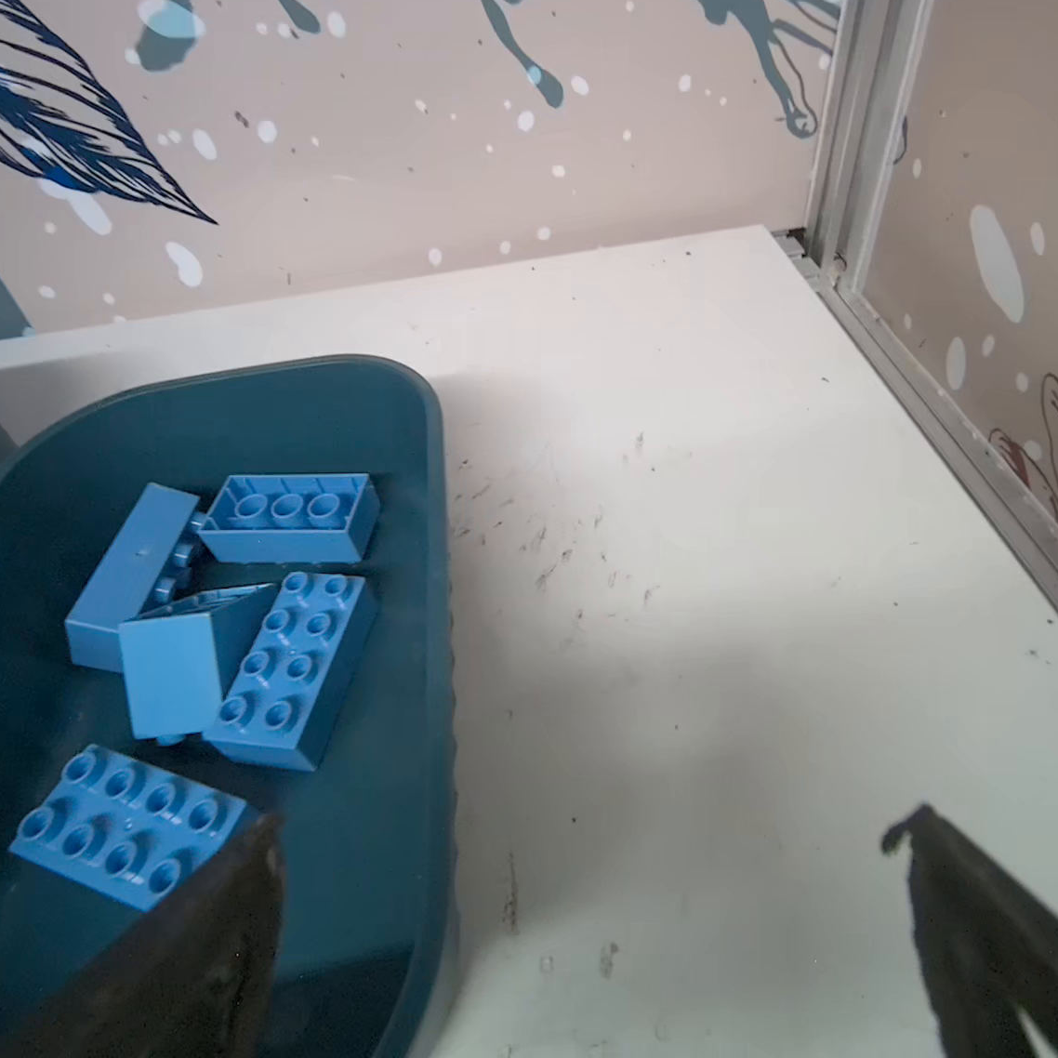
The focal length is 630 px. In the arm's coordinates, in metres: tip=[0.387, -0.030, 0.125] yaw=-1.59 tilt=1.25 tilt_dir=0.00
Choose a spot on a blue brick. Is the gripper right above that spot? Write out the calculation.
Blue brick: at (126, 827)
Going straight down, the gripper lands at: (617, 985)
Gap right in the image ≈ -0.146 m
Gap up in the image ≈ 0.035 m
Image right, in the arm's axes = (cos(yaw), sin(yaw)) = (cos(-1.59), sin(-1.59)) = (-0.019, -1.000)
Image up, in the arm's axes = (-sin(yaw), cos(yaw)) = (1.000, -0.019)
Move = gap right × image right + gap up × image up = -0.146 × (-0.019, -1.000) + 0.035 × (1.000, -0.019) = (0.038, 0.145) m
Goal = tip + move = (0.387, -0.030) + (0.038, 0.145) = (0.425, 0.115) m
Length of the move = √(0.038² + 0.145²) = 0.150 m
Lined up (within 0.02 m)? 0.150 ≥ 0.02, so no
